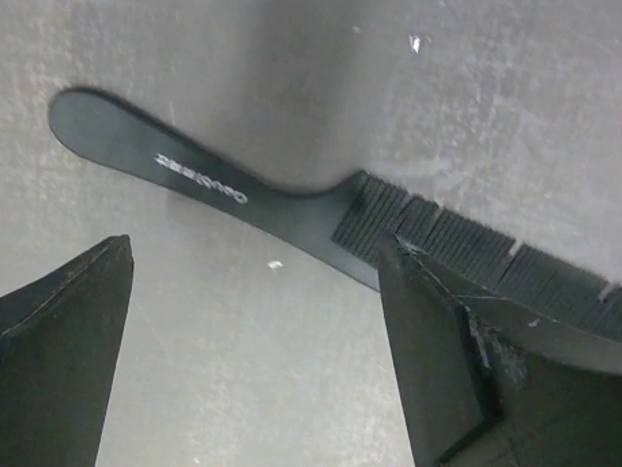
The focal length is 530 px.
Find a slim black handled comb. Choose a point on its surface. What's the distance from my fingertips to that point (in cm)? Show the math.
Where the fingertips would meet: at (252, 249), depth ≈ 14.9 cm
Slim black handled comb: at (338, 223), depth ≈ 17.0 cm
Forward = object depth - fingertip depth = 17.0 - 14.9 = 2.1 cm
Right of the fingertips ≈ 2.7 cm
Down from the fingertips ≈ -0.5 cm
Total distance = √(forward² + right² + down²) = √(2.1² + 2.7² + (-0.5)²) = 3.5 cm
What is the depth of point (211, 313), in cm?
18.6
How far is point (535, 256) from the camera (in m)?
0.17
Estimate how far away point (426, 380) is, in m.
0.11
